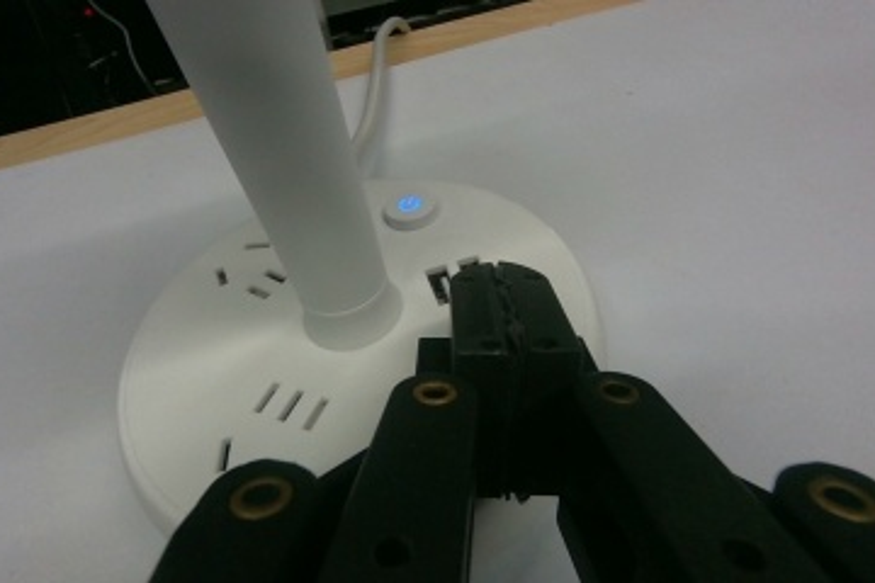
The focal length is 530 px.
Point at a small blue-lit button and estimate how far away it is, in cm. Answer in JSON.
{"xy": [411, 210], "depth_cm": 15.1}
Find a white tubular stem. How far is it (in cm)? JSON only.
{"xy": [246, 42], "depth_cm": 7.5}
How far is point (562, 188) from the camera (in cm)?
20.4
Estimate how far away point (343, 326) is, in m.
0.119
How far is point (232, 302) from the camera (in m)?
0.137
